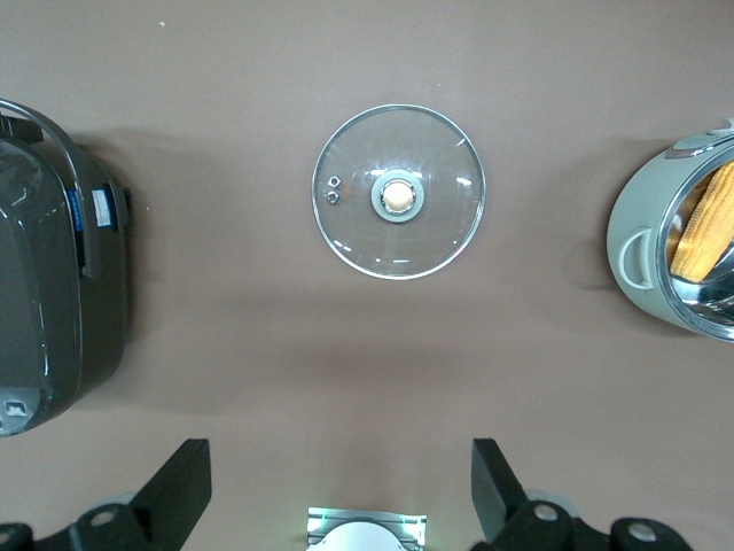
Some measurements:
Relative to the camera, the surface at (607, 397) is deeper than the surface at (16, 276) by 0.227 m.
distance from the surface at (16, 276) to the surface at (178, 169) is roughly 0.245 m
From the viewpoint of this photo, the surface at (178, 169) is 0.619 m away.
Measured from the camera, the surface at (352, 289) is 0.650 m away.
Measured point to point, the surface at (607, 397) and the surface at (585, 212) are 0.287 m apart.
The Euclidean distance from the surface at (17, 195) to the surface at (352, 289) measures 0.402 m.
From the lens, the surface at (17, 195) is about 0.449 m away.
The depth of the surface at (585, 212) is 0.619 m.
